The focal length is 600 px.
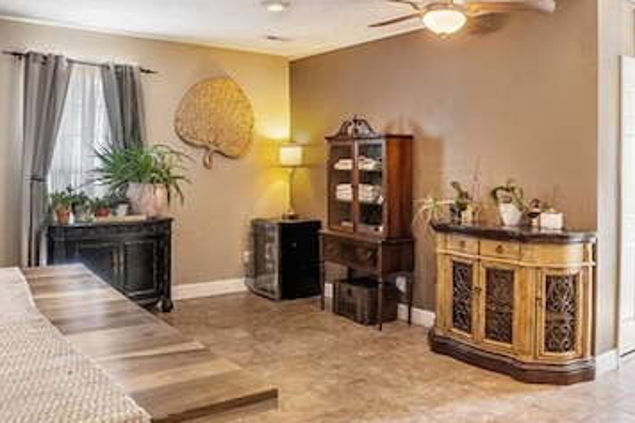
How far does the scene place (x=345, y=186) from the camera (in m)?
5.55

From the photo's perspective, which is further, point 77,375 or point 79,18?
point 79,18

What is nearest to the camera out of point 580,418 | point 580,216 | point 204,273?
point 580,418

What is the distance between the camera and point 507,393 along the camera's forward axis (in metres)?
3.57

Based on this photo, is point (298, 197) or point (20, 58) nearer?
point (20, 58)

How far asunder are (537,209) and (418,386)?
1.40 meters

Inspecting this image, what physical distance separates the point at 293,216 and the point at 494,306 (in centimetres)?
280

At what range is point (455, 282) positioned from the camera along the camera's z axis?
4.24 m

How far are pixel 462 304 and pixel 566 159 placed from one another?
122 cm

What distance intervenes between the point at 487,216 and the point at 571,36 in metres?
1.44

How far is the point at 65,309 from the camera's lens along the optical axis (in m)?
1.73

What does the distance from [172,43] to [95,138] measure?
116cm

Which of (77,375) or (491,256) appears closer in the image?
(77,375)

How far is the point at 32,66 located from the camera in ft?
16.9

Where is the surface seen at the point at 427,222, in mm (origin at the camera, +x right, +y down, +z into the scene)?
(942, 85, 5067)

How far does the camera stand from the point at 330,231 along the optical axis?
5.67 m

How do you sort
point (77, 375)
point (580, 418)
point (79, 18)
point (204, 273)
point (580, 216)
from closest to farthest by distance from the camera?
point (77, 375) < point (580, 418) < point (580, 216) < point (79, 18) < point (204, 273)

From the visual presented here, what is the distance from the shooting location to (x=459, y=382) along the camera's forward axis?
3.76 meters

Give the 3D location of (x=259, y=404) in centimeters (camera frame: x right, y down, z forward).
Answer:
(-10, 34, 112)

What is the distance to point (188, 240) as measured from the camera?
20.0 feet

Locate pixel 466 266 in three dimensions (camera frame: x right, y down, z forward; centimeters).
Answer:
(104, 38, 414)

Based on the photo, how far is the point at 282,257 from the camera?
6006 millimetres

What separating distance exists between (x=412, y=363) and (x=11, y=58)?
4092 millimetres
